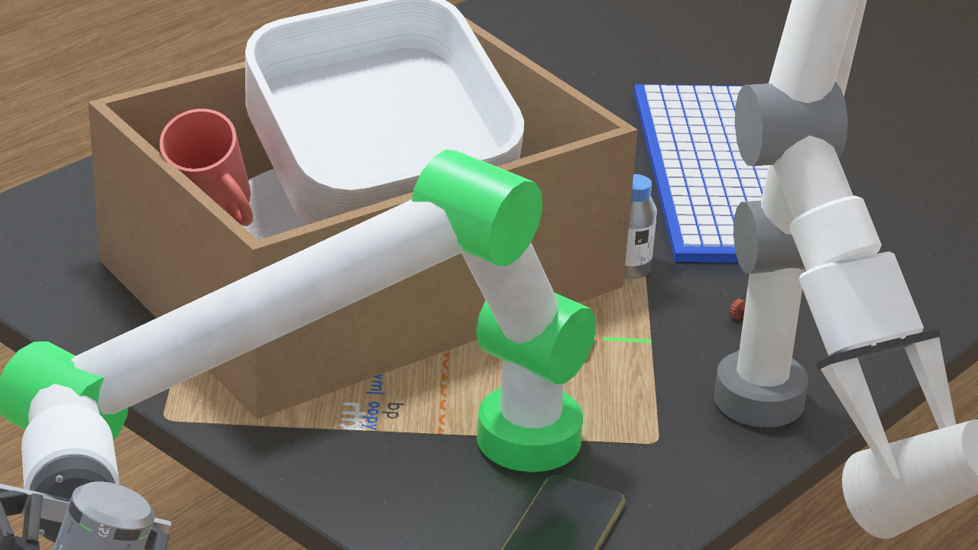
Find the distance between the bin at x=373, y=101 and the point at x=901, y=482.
0.69 metres.
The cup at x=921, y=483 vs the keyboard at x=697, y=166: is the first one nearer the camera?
Yes.
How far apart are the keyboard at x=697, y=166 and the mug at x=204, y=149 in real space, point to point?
0.55 metres.
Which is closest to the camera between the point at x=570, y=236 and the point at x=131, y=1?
The point at x=570, y=236.
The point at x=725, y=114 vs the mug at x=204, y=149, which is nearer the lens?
The mug at x=204, y=149.
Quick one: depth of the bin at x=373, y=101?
1.89 metres.
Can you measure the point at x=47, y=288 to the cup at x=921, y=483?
0.87 metres.
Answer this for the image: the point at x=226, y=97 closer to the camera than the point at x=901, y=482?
No.
